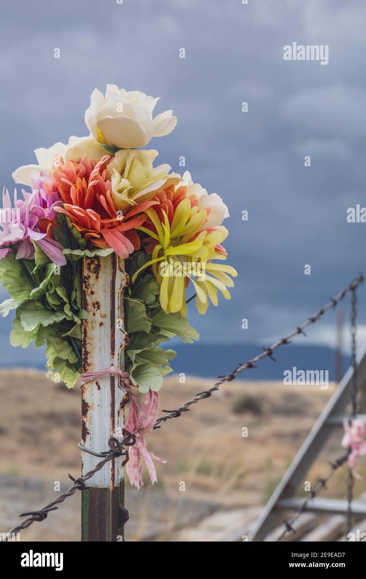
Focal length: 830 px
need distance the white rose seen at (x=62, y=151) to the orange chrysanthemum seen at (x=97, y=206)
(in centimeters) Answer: roughly 8 cm
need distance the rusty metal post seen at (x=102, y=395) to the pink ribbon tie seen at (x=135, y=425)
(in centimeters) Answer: roughly 6 cm
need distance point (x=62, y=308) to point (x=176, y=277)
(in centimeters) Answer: roughly 11 cm
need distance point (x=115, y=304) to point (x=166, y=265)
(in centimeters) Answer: roughly 6 cm
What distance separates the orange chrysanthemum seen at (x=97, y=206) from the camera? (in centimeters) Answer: 79 cm.
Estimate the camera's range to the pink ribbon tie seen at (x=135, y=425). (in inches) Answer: Roughly 33 in from the viewpoint.
